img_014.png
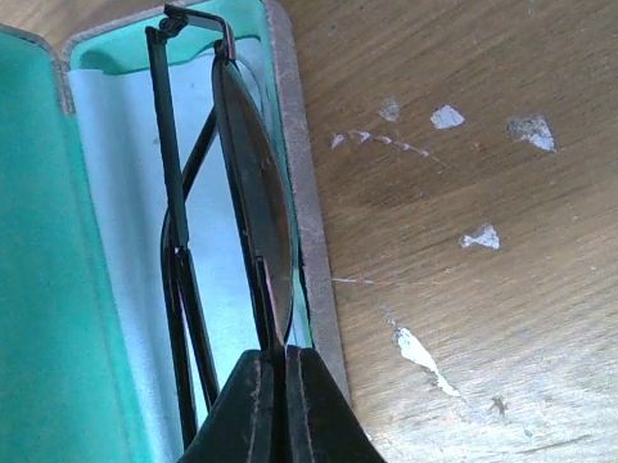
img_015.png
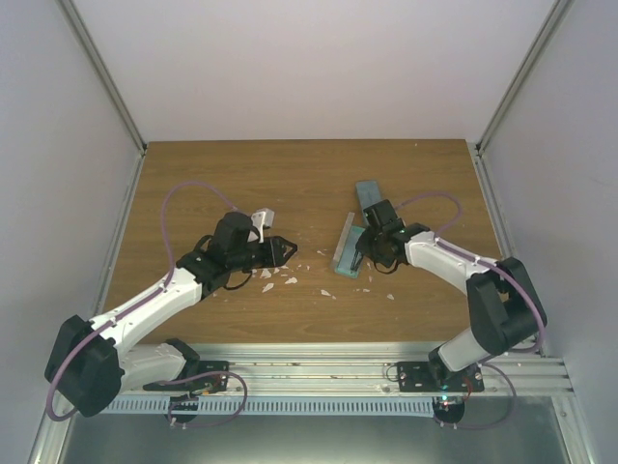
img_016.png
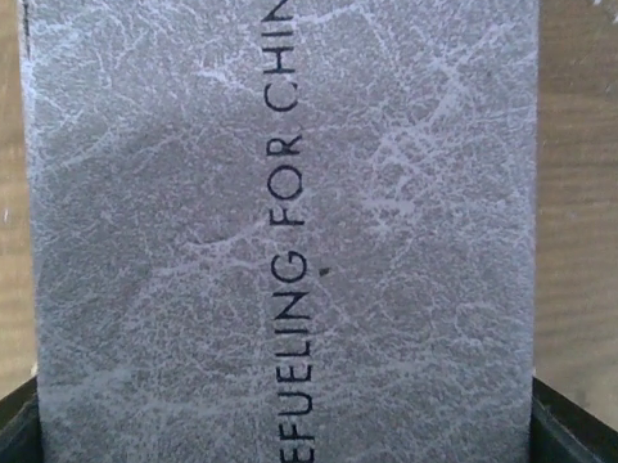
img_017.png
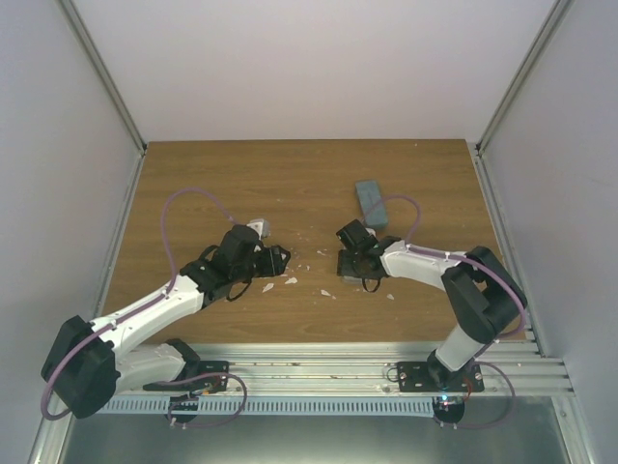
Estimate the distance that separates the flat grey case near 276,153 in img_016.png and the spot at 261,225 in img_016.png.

That's roughly 0.009 metres.

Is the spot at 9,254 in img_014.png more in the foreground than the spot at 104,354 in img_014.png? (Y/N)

Y

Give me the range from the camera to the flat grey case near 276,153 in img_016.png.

The depth is 0.061 metres.

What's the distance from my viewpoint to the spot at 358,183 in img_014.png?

Looks like 0.135 metres.

